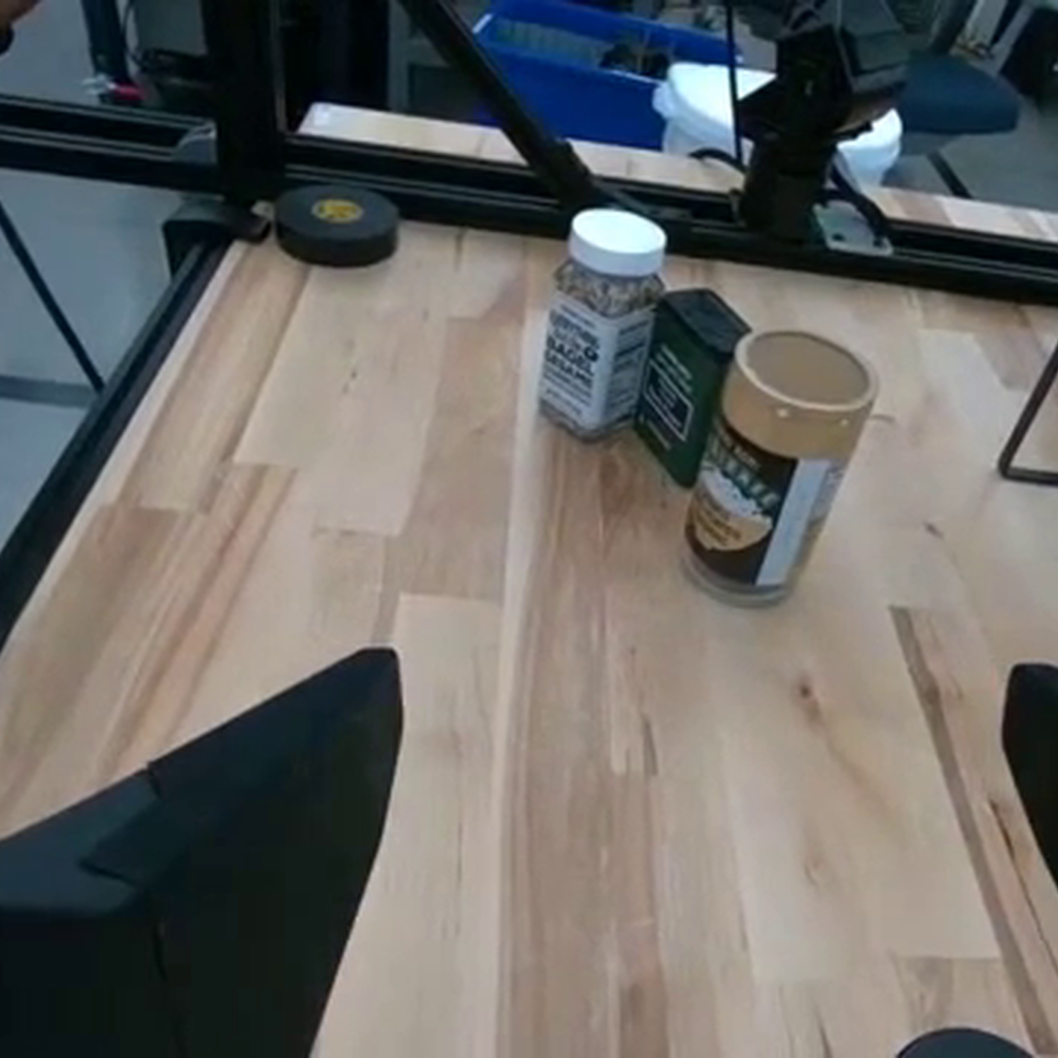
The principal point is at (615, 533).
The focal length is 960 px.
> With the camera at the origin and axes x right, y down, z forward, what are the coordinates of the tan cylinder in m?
(0.074, -0.061, 0.385)
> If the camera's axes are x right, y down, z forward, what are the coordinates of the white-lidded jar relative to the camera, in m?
(-0.009, -0.094, 0.459)
